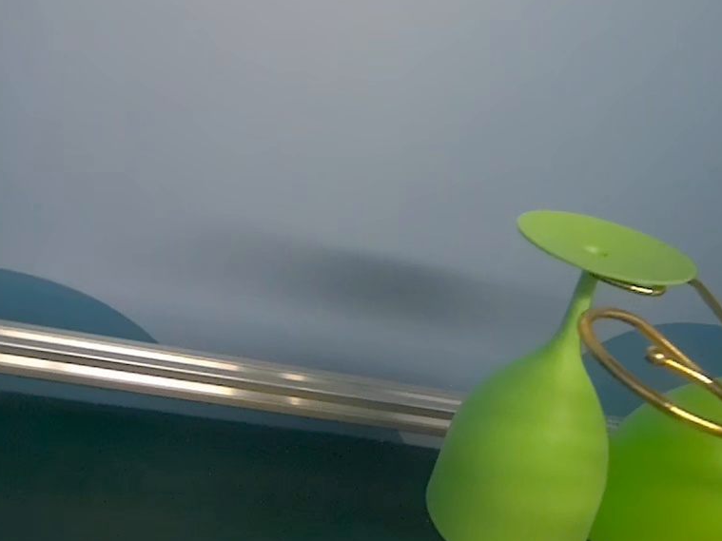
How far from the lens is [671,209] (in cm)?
66.1

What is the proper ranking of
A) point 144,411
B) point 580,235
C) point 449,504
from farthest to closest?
1. point 144,411
2. point 449,504
3. point 580,235

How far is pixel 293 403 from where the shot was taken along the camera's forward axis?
0.574 m

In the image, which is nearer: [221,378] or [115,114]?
[115,114]

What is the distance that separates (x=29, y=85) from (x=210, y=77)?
135mm

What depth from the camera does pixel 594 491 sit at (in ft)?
1.188

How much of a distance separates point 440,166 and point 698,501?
10.93 inches

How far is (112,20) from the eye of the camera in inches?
16.46

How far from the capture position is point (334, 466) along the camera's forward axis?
2.046 ft

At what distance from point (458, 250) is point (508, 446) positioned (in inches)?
11.01

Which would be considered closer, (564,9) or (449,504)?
(449,504)

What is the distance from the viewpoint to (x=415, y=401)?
2.078 feet

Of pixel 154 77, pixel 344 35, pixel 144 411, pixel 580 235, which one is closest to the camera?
pixel 580 235

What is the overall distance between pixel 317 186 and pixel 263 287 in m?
0.100

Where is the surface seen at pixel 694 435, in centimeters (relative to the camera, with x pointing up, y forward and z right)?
(-7.7, 38.5, 16.1)

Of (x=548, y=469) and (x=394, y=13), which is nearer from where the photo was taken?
(x=548, y=469)

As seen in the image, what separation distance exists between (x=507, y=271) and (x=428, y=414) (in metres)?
0.143

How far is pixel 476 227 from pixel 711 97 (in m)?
0.207

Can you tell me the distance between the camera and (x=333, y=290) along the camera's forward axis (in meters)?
0.594

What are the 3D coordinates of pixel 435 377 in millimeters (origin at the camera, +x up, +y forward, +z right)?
(-100, 687, 65)

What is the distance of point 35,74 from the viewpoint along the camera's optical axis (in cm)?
41.7

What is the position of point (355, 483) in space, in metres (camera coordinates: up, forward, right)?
(-0.183, 0.621, -0.013)

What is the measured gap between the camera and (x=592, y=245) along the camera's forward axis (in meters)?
0.336
